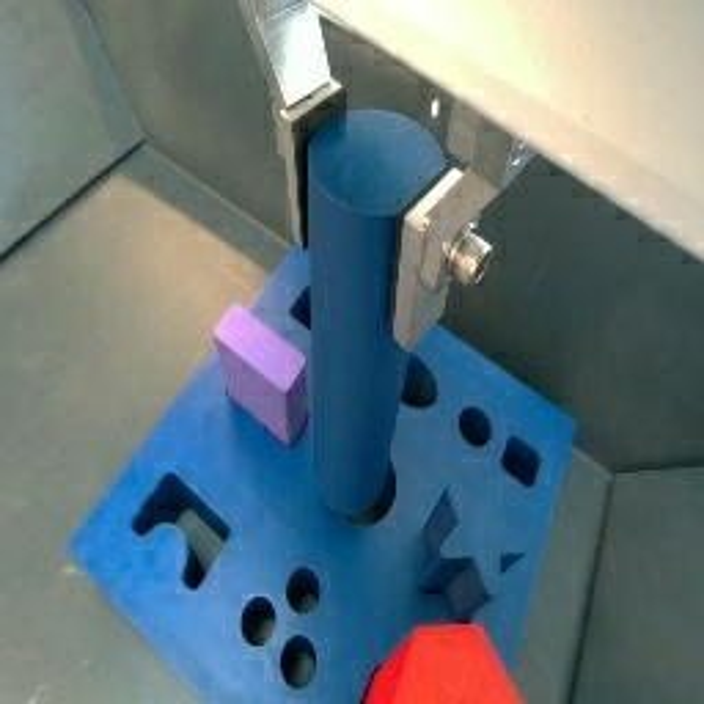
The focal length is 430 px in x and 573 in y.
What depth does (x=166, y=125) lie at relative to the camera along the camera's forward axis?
1.423ft

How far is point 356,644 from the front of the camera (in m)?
0.225

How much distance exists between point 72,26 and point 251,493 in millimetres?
407

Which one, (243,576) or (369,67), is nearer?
(243,576)

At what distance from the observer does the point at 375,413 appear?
0.172 metres

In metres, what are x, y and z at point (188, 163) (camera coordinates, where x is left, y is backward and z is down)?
(0.160, -0.440, -0.145)

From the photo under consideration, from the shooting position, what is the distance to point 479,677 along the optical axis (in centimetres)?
13.2

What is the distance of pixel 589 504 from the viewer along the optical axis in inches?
12.64

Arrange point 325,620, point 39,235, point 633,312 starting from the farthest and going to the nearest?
1. point 39,235
2. point 633,312
3. point 325,620

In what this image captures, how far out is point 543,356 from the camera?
327 mm

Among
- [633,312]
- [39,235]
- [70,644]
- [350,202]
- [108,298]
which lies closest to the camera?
[350,202]

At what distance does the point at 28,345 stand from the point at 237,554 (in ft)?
0.784

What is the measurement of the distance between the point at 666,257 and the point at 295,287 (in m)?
0.242

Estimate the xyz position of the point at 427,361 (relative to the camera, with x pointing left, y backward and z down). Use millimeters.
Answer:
(-59, -306, 5)

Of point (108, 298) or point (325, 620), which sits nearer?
point (325, 620)

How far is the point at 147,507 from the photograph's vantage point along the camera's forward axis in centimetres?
25.3

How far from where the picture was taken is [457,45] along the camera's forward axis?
2.95 inches

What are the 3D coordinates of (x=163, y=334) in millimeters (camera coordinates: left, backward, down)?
(151, -359, -11)

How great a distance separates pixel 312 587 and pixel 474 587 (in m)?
0.100

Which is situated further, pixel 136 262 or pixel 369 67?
pixel 136 262

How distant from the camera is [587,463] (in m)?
0.336

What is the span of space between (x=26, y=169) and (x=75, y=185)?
0.128 ft

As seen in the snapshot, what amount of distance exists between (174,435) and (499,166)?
0.763 feet
